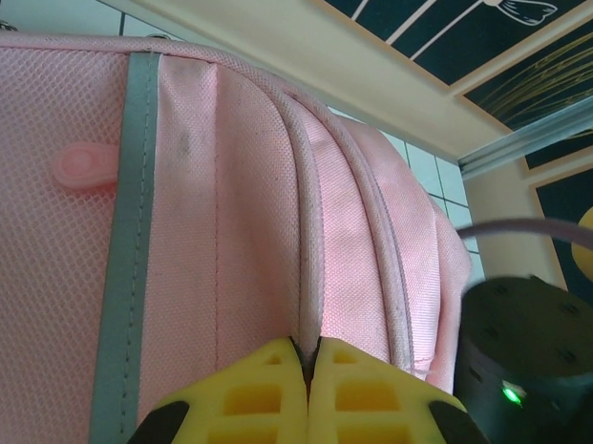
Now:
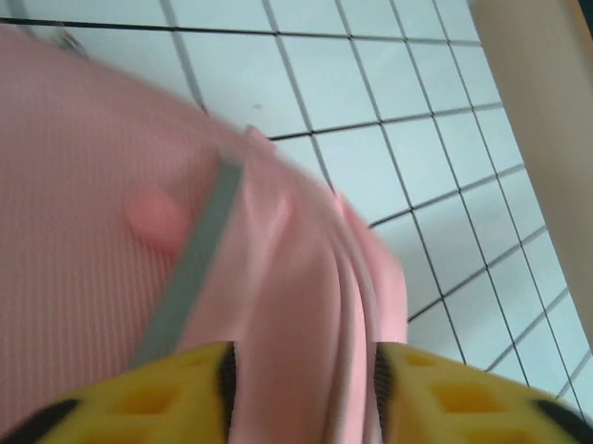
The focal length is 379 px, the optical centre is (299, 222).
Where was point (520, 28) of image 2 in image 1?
[498, 205]
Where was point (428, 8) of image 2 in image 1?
[433, 173]
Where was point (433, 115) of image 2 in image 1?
hidden
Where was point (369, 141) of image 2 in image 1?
hidden
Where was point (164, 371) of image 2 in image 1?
on the gripper
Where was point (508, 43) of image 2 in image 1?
[489, 213]
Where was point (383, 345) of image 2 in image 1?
on the gripper
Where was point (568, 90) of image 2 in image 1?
[528, 255]
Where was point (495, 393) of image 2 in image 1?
on the gripper
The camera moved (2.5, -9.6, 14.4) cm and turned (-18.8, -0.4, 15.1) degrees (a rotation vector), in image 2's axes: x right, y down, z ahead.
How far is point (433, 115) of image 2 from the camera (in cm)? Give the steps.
Match in image 1: hidden, so can't triangulate
Depth by eye ≈ 46.8 cm
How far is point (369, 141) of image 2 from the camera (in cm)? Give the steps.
Match in image 1: hidden, so can't triangulate
Depth by eye ≈ 39.2 cm
